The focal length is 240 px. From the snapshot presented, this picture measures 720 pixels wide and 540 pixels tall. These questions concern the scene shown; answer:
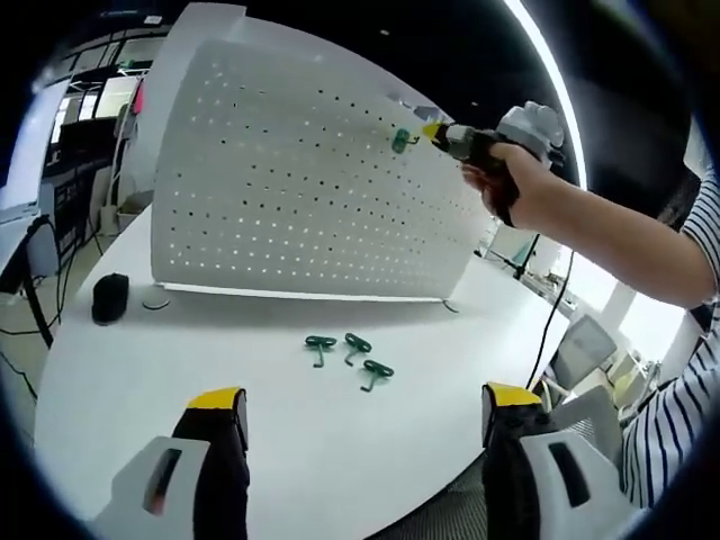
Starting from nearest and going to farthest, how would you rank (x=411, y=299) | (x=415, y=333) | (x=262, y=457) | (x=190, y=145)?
(x=262, y=457) → (x=190, y=145) → (x=415, y=333) → (x=411, y=299)

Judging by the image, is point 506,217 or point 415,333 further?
point 415,333

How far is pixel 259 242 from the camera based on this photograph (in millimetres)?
331

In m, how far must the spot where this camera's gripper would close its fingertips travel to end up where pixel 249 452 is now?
0.154

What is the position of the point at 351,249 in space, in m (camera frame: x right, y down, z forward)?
(-0.019, -0.051, 0.418)

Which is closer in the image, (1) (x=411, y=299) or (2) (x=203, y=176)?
(2) (x=203, y=176)

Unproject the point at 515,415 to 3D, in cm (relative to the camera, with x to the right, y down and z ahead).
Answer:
(6.0, 5.4, 6.8)

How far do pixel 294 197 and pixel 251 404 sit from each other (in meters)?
0.275

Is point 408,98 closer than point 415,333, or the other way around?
point 415,333

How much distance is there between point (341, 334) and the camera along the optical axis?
371mm

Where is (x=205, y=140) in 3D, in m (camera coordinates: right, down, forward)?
(-0.199, -0.175, 0.216)

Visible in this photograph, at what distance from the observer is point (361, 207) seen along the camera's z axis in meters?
0.382

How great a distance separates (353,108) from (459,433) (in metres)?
0.482

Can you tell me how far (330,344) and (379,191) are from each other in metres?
0.256

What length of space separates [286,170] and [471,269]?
48.23 inches

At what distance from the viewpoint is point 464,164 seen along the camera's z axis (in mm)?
264

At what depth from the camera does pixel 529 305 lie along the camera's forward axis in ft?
3.581

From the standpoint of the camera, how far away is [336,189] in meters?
0.345

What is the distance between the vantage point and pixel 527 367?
0.476m

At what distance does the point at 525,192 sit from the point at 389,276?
34.4cm

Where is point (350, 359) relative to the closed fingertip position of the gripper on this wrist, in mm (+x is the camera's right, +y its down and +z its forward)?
(-15, 67, 205)

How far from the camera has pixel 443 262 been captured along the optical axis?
1.864 feet

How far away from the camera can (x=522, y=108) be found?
18.0 cm

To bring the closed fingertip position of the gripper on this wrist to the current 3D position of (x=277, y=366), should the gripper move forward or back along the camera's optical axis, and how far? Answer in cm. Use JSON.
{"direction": "forward", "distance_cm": 14.4}

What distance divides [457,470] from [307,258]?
1.258ft

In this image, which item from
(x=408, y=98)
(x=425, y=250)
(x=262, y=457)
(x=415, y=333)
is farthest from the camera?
(x=408, y=98)

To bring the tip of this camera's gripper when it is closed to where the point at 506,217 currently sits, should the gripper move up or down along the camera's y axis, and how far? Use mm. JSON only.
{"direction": "up", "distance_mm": 119}
